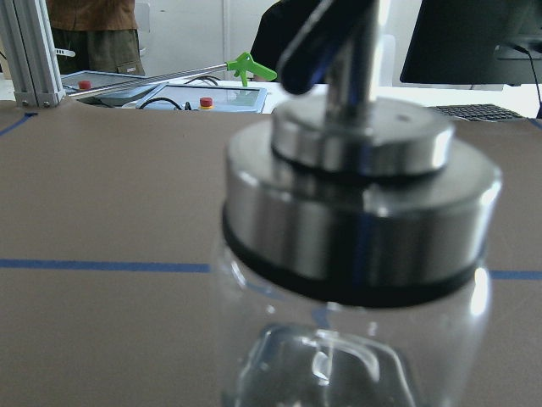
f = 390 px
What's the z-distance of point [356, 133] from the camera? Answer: 174mm
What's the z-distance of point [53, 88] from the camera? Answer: 594mm
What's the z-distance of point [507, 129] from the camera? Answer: 639mm
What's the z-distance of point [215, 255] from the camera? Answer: 310mm
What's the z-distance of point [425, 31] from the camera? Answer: 684mm
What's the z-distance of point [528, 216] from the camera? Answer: 393mm
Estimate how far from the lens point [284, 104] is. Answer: 204mm
